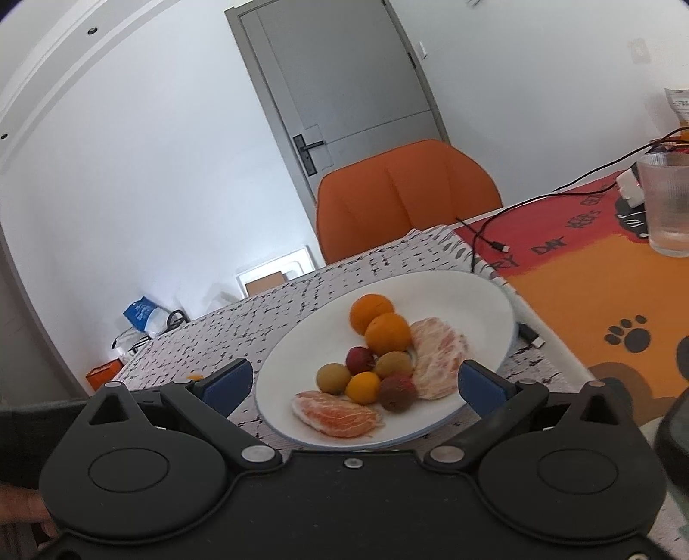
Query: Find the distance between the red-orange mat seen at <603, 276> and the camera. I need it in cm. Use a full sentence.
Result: Along the camera's viewing axis, the red-orange mat seen at <603, 276> is 24 centimeters out.
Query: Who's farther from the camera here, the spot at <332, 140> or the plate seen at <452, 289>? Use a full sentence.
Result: Of the spot at <332, 140> and the plate seen at <452, 289>, the camera is farther from the spot at <332, 140>.
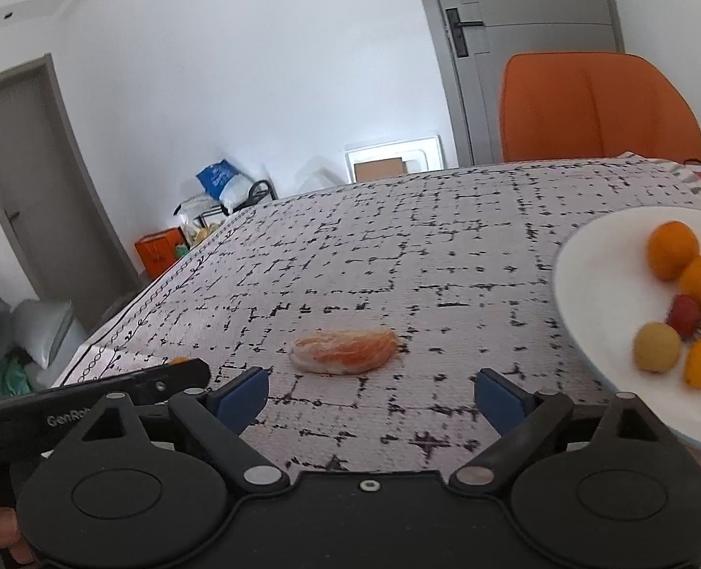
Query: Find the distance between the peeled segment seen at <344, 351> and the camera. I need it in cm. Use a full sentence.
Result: Along the camera's viewing axis, the peeled segment seen at <344, 351> is 20 centimeters out.
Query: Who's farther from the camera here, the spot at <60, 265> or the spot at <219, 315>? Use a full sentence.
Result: Of the spot at <60, 265> and the spot at <219, 315>, the camera is farther from the spot at <60, 265>.
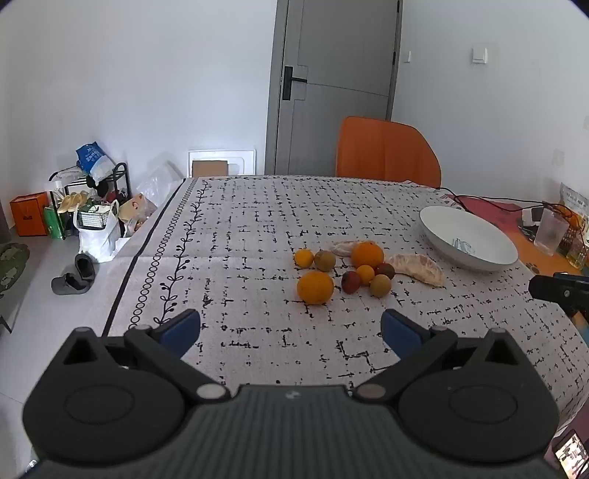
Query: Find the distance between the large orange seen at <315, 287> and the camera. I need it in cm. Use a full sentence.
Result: Along the camera's viewing axis, the large orange seen at <315, 287> is 28 centimeters out.
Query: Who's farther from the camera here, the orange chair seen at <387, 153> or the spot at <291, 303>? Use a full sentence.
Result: Of the orange chair seen at <387, 153> and the spot at <291, 303>, the camera is farther from the orange chair seen at <387, 153>.
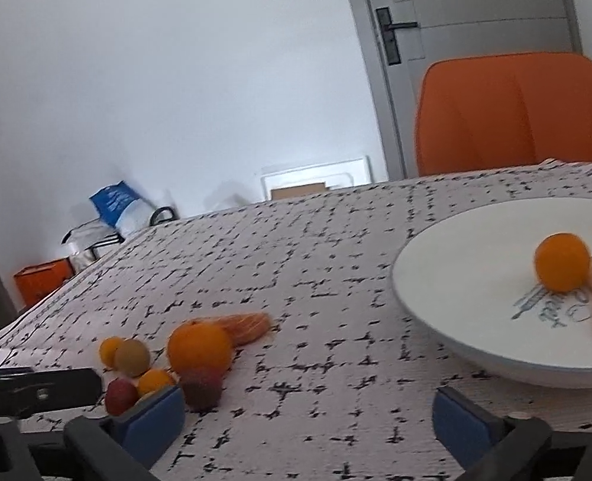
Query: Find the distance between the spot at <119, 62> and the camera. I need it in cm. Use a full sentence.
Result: Along the camera's viewing axis, the spot at <119, 62> is 184 centimeters out.
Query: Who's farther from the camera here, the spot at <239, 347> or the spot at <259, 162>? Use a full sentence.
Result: Of the spot at <239, 347> and the spot at <259, 162>, the camera is farther from the spot at <259, 162>.
